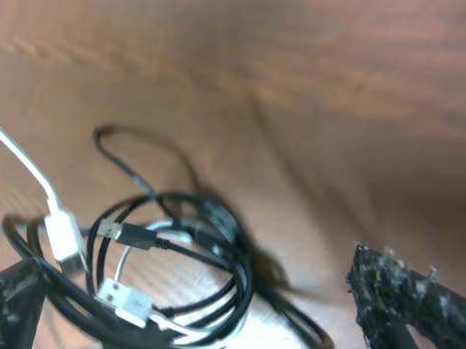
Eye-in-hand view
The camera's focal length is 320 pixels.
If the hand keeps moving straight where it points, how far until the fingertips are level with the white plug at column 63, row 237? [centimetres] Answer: 2.0 cm
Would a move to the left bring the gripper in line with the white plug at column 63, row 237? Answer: yes
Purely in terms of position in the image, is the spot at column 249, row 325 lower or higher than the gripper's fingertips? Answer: lower
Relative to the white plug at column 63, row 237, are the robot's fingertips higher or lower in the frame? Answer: lower
